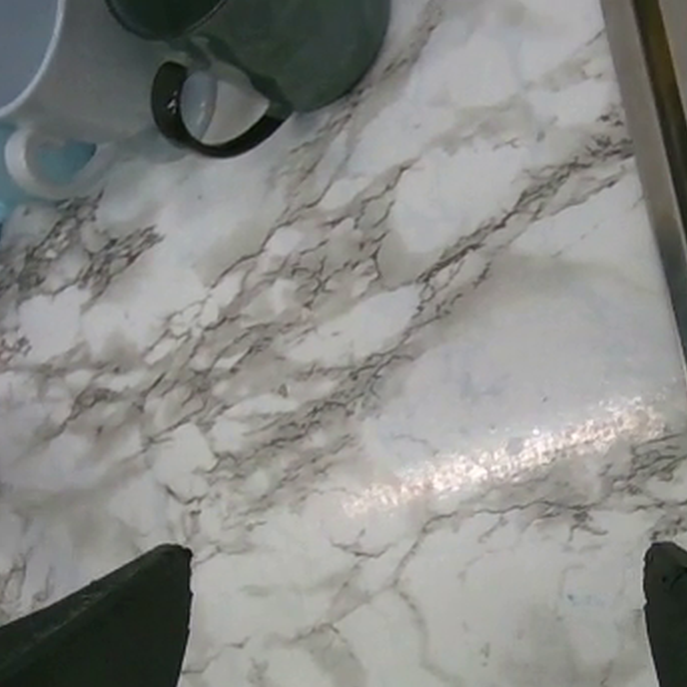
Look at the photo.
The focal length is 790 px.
The sideways correction needed to align the end effector with the green mug is 2 in left.
The remaining forward travel before the fingers are even with the green mug is 10 in.
